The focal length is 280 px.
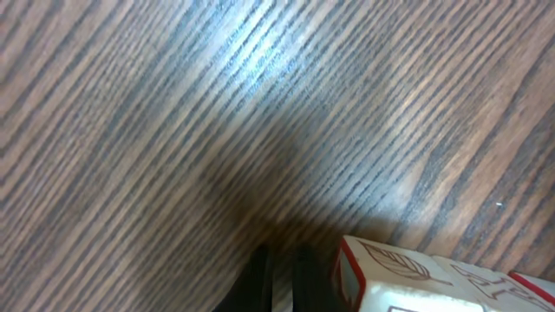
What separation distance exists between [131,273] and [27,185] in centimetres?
4.6

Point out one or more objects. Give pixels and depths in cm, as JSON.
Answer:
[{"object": "leaf-printed cube", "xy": [408, 273], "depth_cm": 7.6}]

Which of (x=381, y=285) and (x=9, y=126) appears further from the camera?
(x=9, y=126)

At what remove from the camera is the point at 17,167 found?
0.310 ft

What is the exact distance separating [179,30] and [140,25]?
13 mm

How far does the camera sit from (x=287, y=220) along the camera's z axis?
0.096 meters

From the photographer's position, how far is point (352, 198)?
9.4 cm

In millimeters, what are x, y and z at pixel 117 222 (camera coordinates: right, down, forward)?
(-56, 23, 97)

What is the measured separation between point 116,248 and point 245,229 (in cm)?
4.6

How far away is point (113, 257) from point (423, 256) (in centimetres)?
10.6

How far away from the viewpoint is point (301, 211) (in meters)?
0.095

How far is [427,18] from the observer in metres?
0.087

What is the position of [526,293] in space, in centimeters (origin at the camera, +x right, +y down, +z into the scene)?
(7.3, 4.0, 8.3)

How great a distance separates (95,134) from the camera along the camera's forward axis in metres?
0.093

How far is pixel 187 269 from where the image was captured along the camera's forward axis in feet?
0.323

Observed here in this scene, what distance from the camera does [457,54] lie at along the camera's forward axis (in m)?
0.088
